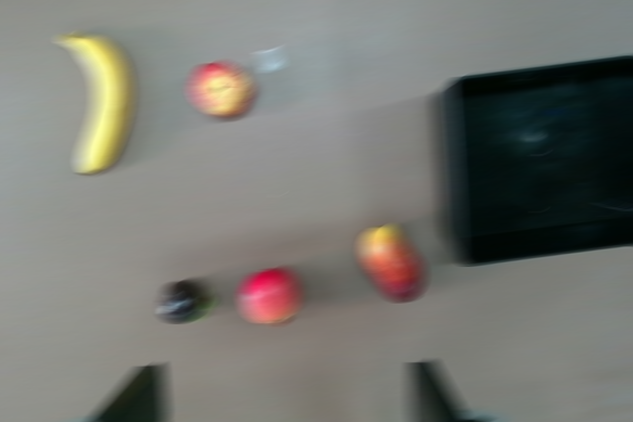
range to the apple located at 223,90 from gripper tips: 44.9 centimeters
